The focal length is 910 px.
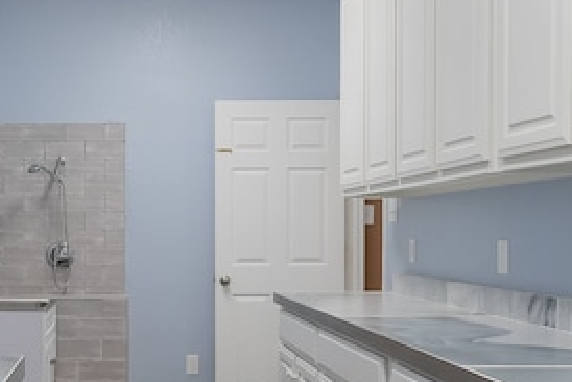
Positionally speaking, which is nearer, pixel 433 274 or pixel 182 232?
pixel 433 274

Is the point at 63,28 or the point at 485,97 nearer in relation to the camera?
the point at 485,97

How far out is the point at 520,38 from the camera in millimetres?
2511

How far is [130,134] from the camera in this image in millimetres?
5569

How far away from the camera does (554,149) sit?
2.35m

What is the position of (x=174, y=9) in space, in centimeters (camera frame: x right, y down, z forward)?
(-70, -113, 568)

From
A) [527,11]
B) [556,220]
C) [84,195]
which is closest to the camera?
[527,11]

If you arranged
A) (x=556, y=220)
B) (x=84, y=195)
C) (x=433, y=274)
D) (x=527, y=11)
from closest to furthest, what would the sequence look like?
(x=527, y=11) < (x=556, y=220) < (x=433, y=274) < (x=84, y=195)

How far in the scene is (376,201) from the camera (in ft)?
21.5

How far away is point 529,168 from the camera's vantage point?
2.53m

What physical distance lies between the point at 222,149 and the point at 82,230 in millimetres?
1013

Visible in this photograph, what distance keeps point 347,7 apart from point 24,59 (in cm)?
226

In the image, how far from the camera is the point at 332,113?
571 centimetres

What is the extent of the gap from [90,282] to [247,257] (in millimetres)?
996

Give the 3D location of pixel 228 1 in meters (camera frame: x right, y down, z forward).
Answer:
(-0.37, -1.18, 5.74)

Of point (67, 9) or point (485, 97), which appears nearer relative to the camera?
point (485, 97)

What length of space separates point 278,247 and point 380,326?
9.05ft

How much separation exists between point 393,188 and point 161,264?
230 cm

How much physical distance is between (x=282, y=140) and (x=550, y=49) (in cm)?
337

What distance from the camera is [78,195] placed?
5.14 m

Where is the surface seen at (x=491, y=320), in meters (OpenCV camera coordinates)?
(0.68, 0.44, 3.15)

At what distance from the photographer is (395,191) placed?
3.75m

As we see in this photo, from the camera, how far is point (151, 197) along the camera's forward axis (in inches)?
220
